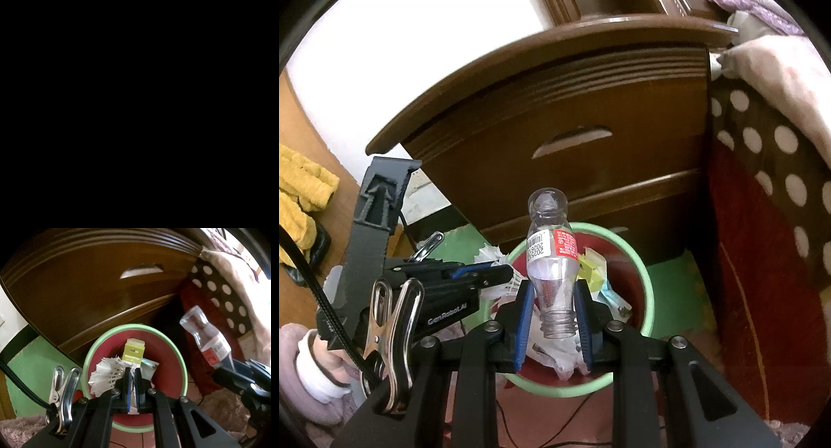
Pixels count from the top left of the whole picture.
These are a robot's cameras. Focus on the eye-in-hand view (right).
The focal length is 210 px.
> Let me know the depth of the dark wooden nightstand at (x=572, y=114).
Depth: 20 cm.
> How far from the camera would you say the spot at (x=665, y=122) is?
Roughly 21 cm.
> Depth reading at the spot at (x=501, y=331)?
It's roughly 7 cm from the lens.
